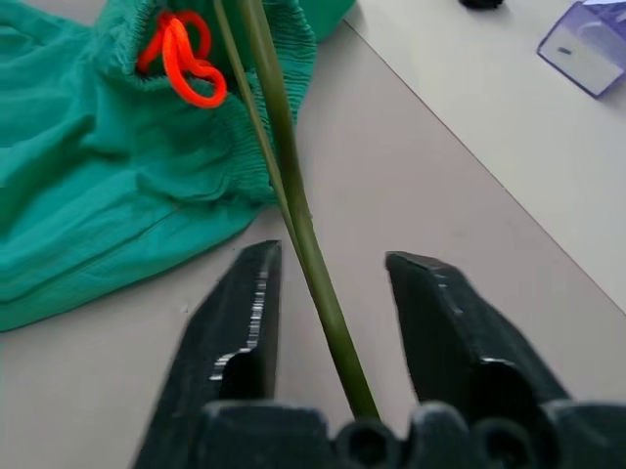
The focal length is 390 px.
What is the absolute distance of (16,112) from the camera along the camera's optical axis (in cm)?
23.2

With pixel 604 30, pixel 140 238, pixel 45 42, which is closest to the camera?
pixel 140 238

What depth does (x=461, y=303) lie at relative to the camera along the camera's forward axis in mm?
70

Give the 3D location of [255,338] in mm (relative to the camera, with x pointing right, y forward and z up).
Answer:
(-9, 63, -17)

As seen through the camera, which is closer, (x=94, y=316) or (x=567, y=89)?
(x=94, y=316)

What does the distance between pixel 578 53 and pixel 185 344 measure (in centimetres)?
53.5

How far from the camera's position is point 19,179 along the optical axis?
19.3 cm

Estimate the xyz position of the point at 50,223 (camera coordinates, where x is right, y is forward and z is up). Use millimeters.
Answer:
(-119, 176, 5)

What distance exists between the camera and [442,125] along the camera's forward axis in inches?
14.31

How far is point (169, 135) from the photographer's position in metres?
0.216

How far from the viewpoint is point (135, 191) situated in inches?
7.40

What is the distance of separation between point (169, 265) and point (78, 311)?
5.5cm

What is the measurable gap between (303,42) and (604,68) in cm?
40.9

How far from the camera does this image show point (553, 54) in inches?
17.41

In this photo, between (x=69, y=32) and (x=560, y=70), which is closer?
(x=69, y=32)

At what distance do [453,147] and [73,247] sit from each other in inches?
12.15

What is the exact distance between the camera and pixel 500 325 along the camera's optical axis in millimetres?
67
